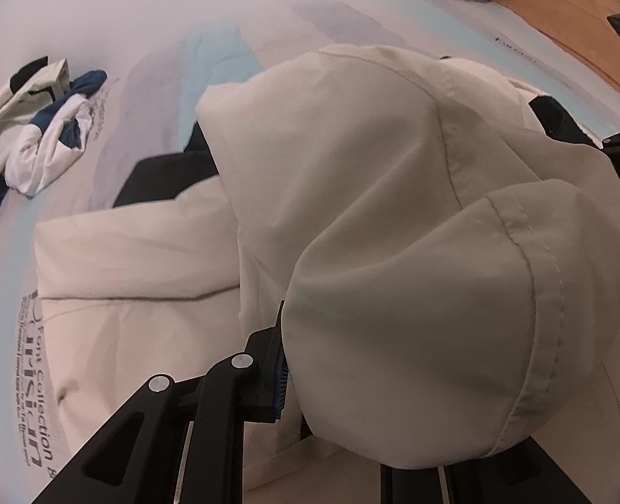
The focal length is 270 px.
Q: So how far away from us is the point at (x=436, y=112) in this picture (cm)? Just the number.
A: 8.0
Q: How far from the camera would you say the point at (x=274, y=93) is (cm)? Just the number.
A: 12.2
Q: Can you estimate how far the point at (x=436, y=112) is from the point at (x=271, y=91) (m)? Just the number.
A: 0.086
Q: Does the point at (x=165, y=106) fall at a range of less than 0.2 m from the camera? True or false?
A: false
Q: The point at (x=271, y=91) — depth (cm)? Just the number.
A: 12.4
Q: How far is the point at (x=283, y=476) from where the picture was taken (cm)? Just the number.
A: 8.9
